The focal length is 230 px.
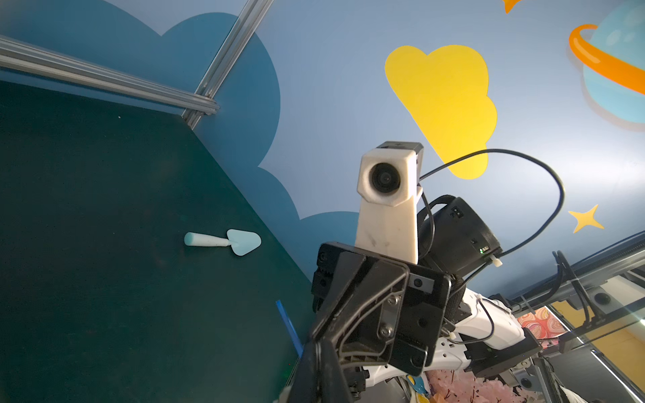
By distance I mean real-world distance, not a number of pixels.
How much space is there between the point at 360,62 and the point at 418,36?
0.136 m

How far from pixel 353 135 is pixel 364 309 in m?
0.565

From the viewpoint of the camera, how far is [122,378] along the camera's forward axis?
0.289m

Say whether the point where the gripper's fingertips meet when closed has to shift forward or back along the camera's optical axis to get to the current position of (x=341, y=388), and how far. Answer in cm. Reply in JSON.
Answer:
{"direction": "back", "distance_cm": 2.6}

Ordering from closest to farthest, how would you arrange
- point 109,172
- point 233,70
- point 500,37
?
point 109,172 < point 500,37 < point 233,70

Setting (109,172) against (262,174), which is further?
(262,174)

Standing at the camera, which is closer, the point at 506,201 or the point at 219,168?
the point at 506,201

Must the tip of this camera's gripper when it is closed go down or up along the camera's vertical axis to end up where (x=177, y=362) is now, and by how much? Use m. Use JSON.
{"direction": "down", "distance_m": 0.146}

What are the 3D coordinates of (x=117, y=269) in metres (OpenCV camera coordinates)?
(-0.313, 0.066, 0.351)

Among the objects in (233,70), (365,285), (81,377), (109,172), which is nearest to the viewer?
(365,285)

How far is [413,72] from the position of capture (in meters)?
0.546

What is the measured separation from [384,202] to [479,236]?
4.83 inches

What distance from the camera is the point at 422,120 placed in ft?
1.864

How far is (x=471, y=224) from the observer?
0.703 ft

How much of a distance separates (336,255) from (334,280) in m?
0.031

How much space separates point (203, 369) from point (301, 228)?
1.485 feet

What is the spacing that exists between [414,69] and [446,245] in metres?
0.501

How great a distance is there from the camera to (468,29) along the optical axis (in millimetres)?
496

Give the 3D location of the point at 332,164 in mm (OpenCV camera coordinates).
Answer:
(44, -160, 662)

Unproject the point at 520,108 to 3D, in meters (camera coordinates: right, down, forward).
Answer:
(0.456, -0.243, 0.506)

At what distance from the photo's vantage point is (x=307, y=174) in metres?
0.691

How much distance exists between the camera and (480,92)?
0.519 metres

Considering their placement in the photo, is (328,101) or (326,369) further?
(328,101)

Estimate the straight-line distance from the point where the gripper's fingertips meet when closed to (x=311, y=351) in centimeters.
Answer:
1.1

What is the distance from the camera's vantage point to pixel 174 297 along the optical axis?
39.2cm

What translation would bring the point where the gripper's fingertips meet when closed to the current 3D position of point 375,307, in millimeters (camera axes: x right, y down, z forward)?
(36, -3, 44)

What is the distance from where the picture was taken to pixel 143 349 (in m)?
0.322
